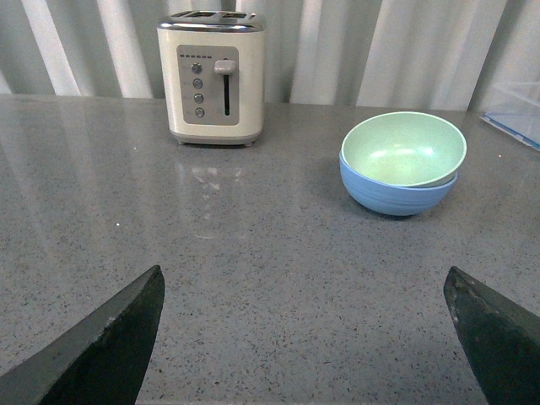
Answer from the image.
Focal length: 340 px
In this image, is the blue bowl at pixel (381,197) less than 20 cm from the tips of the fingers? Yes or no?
no
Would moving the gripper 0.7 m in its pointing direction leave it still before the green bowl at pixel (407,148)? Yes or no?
no
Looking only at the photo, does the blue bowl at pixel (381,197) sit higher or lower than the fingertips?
higher
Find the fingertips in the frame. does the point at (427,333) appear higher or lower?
lower
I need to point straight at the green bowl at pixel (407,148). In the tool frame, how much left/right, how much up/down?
right 172 mm, down 82 mm
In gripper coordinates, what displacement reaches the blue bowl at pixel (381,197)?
right 111 mm, down 101 mm, forward 239 mm
